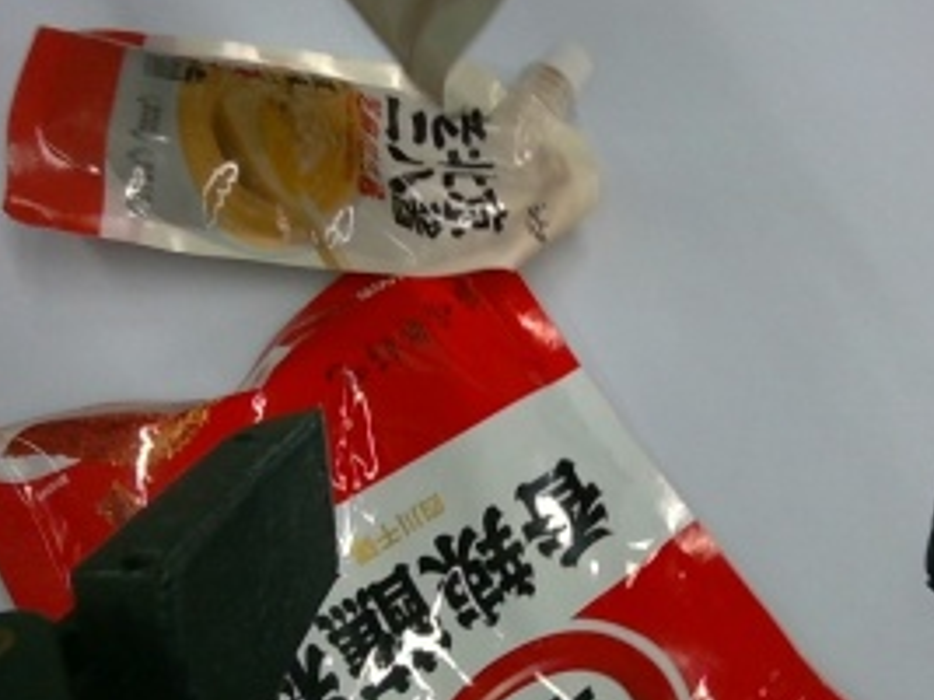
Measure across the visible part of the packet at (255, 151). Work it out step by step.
Actual size ~ 16.0 cm
Edge pixels: (7, 143), (594, 163)
Size in the image = sqrt((594 - 7)**2 + (163 - 143)**2) = 587 px
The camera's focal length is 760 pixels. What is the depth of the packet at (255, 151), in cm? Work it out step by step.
Distance from the camera = focal length * actual size / size in the image = 760 * 16.0 / 587 = 20.7 cm
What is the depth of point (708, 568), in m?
0.224
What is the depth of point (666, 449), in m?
0.237
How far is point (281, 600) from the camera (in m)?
0.078
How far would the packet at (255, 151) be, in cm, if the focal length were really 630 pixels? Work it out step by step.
Distance from the camera = focal length * actual size / size in the image = 630 * 16.0 / 587 = 17.2 cm
